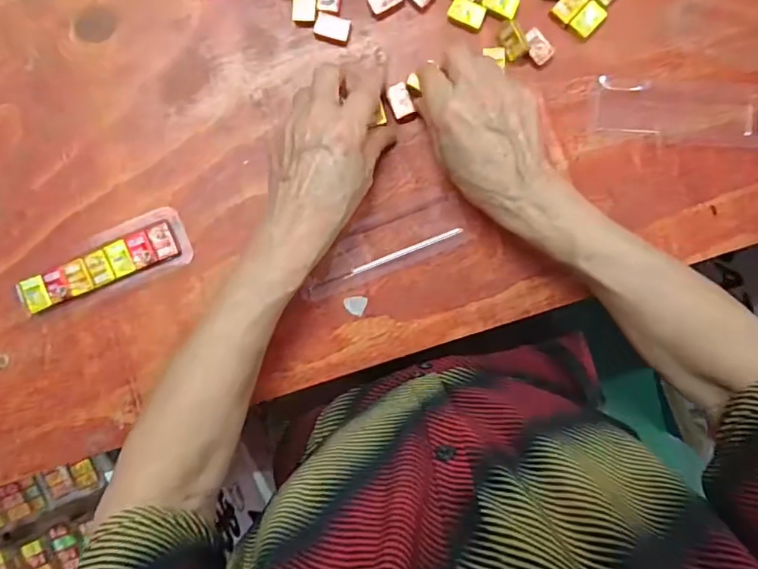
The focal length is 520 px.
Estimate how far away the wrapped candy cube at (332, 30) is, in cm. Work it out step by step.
Edges: (314, 23), (350, 34)
Actual span ≈ 2.9 cm
Apparent span = √((350 − 314)² + (34 − 23)²) = 38 px
Distance = focal length × actual span ÷ apparent span = 520 × 2.9 ÷ 38 = 39.7 cm
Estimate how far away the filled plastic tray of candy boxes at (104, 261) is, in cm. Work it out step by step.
Edges: (16, 291), (184, 231)
Actual span ≈ 13.5 cm
Apparent span = √((184 − 16)² + (291 − 231)²) = 178 px
Distance = focal length × actual span ÷ apparent span = 520 × 13.5 ÷ 178 = 39.4 cm
